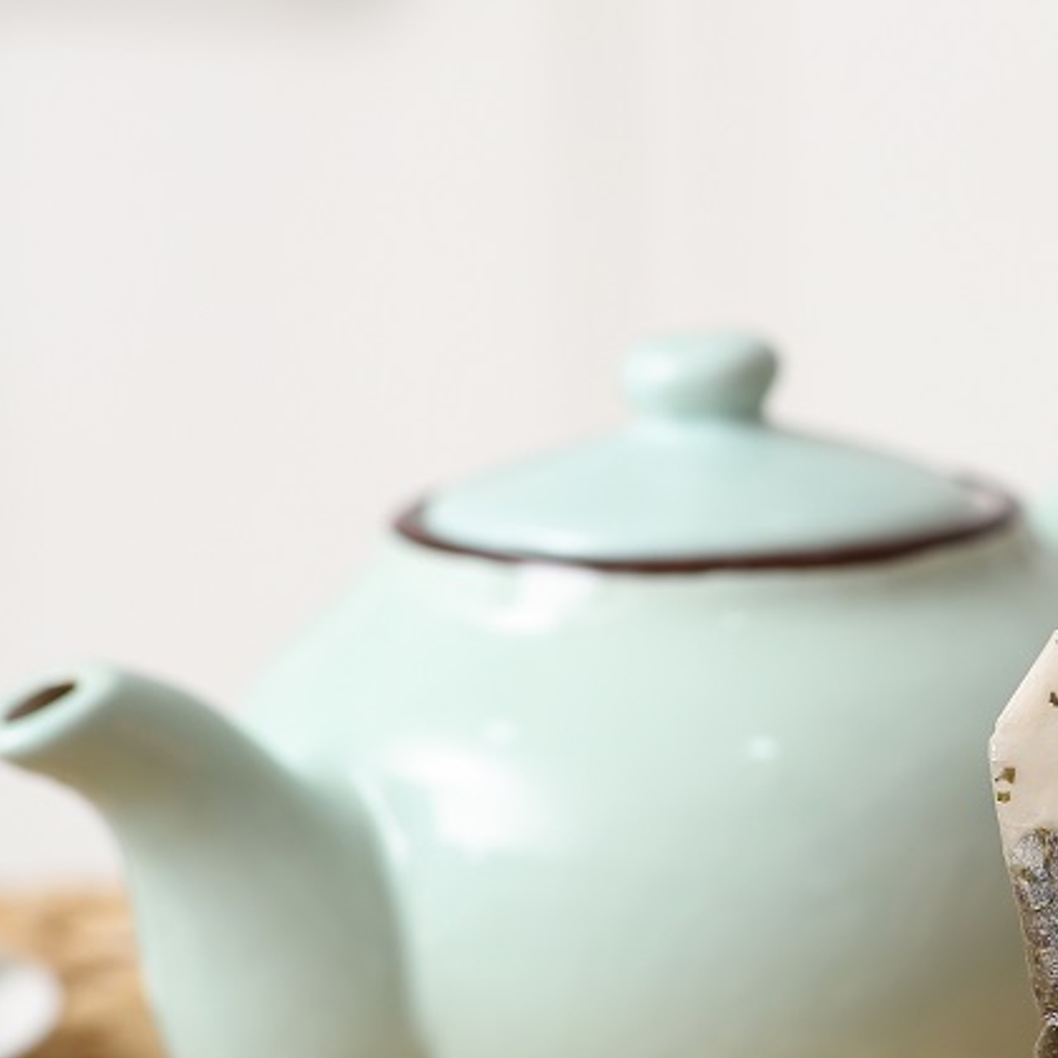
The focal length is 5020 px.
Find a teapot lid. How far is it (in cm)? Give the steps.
Pixel: (704, 482)
Opposite edges: (409, 505), (1001, 494)
Size in the image = sqrt((1001 - 409)^2 + (505 - 494)^2) = 592 px
Real size: about 10.2 cm
Distance = focal length * real size / size in the image = 5020 * 10.2 / 592 = 86.5 cm
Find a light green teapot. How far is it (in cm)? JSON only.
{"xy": [628, 807], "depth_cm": 82.9}
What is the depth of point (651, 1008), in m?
0.825
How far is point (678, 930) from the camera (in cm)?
82.4
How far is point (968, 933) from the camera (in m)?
0.838
